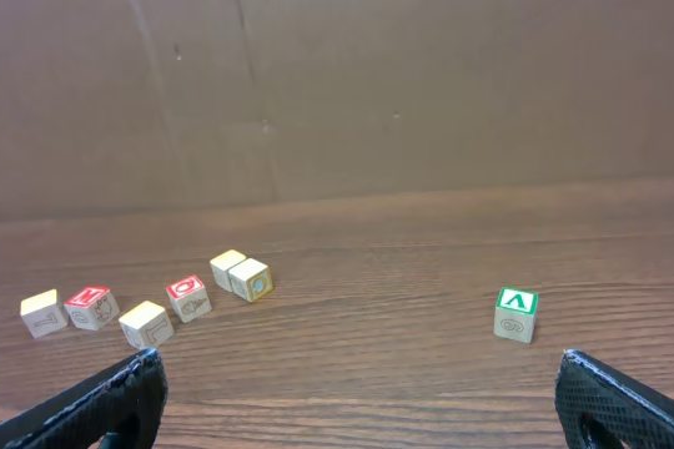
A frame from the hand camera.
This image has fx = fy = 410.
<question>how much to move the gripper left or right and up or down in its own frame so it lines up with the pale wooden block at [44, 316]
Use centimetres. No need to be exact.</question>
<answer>It's 31 cm to the left and 18 cm down.</answer>
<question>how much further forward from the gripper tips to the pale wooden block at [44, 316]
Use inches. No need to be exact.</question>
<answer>Still 10 in.</answer>
